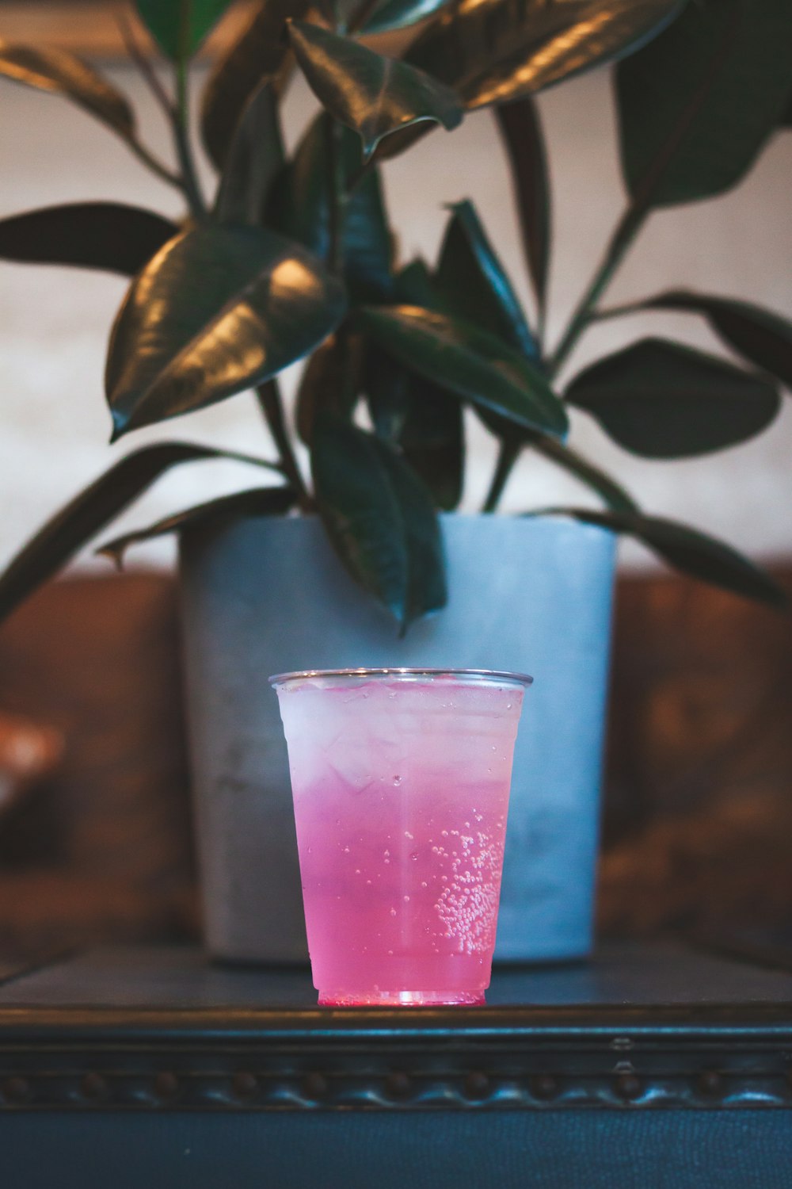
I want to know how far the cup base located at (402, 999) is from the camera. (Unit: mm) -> Looks like 687 millimeters.
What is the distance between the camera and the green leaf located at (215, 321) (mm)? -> Close to 741 millimeters.
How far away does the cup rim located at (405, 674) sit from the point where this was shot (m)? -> About 0.682 meters.
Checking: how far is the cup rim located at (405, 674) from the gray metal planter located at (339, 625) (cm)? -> Estimated: 20.0 centimeters.
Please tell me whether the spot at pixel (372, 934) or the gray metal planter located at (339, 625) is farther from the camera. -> The gray metal planter located at (339, 625) is the farther one.
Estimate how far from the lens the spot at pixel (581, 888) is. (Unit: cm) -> The spot at pixel (581, 888) sits about 91.4 centimeters away.
